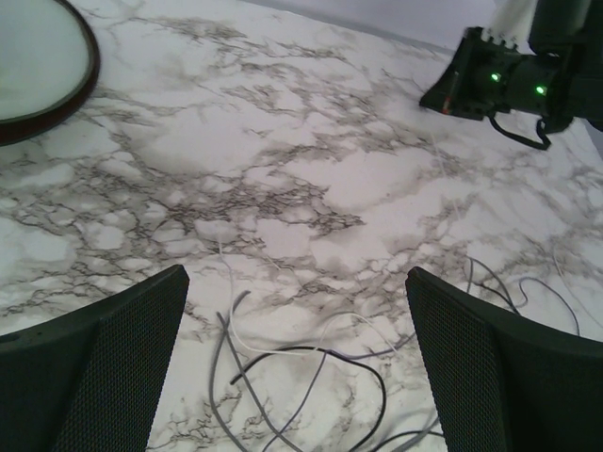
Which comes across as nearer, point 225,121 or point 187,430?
point 187,430

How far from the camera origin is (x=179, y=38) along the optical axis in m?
0.419

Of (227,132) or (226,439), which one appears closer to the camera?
(226,439)

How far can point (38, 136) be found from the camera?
0.316 m

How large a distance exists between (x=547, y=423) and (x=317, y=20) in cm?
57.1

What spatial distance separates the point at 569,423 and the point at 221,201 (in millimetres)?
325

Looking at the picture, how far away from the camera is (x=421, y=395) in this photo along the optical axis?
1.161 feet

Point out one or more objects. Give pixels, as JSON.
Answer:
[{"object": "thin white strand", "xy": [259, 350]}]

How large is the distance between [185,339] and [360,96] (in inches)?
14.74

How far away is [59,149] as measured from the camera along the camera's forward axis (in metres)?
0.319

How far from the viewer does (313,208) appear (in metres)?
0.395

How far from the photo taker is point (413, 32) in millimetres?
624

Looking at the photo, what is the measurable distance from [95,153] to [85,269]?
0.357ft

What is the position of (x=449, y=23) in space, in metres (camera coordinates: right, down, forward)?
(0.252, -0.347, 0.620)

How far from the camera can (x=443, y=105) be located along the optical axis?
48.2cm

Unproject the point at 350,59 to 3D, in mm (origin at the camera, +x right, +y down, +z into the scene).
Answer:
(70, -236, 518)

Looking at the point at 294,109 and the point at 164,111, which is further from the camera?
the point at 294,109

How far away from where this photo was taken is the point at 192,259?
12.77 inches
